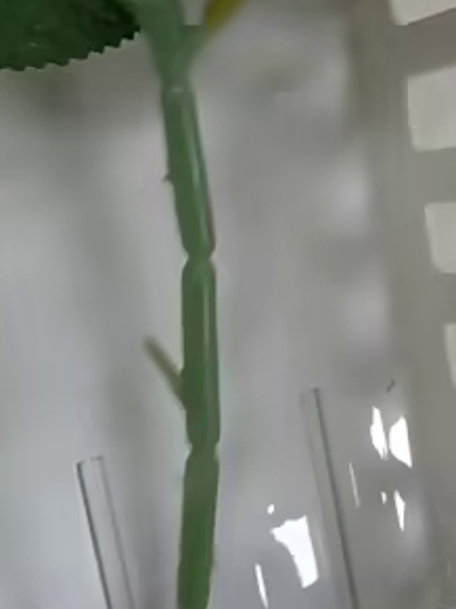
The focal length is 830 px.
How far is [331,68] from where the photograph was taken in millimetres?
163

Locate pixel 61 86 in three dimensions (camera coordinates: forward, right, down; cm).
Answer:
(14.8, -3.1, -4.0)

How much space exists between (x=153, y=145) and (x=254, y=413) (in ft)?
0.189

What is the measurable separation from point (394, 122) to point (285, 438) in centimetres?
6.8

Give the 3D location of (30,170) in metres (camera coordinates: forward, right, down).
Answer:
(0.149, -0.036, -0.025)

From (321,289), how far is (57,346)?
5.5 cm

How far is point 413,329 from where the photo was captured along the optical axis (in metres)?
0.172

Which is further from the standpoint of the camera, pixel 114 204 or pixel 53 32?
pixel 114 204

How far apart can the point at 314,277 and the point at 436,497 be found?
0.178 ft

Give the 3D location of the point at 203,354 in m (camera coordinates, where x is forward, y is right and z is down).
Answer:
(0.165, -0.005, 0.010)

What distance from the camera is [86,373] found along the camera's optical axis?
15.8 cm

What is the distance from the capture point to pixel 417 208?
162mm

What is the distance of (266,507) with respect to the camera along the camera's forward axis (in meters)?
0.173

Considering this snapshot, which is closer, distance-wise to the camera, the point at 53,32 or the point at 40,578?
the point at 53,32

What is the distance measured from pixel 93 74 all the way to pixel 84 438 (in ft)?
0.226

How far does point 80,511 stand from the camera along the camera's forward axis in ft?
0.529

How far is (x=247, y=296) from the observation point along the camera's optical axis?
166 millimetres

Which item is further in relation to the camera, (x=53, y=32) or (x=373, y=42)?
(x=373, y=42)

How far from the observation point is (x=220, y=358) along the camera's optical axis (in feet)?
0.545

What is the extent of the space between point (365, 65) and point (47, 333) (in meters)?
0.081

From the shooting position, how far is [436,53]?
0.483ft
